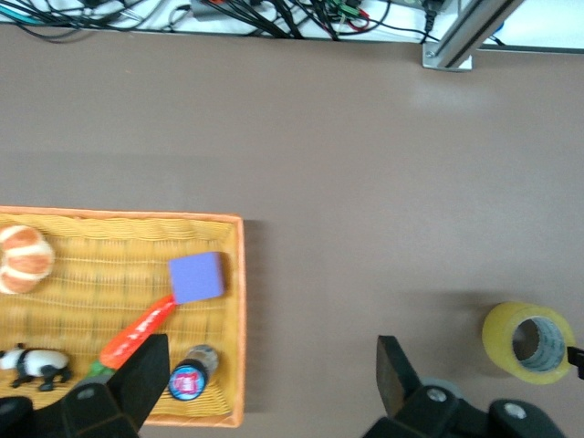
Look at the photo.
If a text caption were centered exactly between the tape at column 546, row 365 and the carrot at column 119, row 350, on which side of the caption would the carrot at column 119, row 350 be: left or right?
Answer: left
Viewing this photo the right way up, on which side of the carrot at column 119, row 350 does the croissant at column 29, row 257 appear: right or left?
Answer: left
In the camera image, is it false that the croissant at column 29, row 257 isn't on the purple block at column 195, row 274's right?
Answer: no
